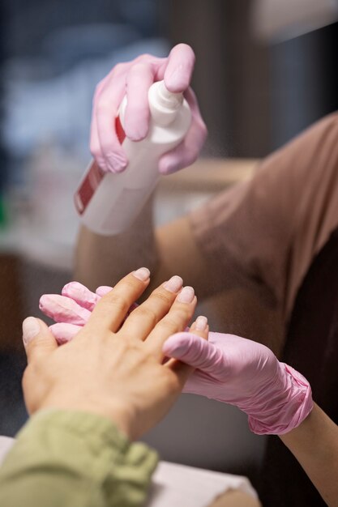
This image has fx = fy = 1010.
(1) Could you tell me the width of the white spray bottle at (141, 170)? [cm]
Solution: 5.9
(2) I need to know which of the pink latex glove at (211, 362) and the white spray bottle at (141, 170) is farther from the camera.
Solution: white spray bottle
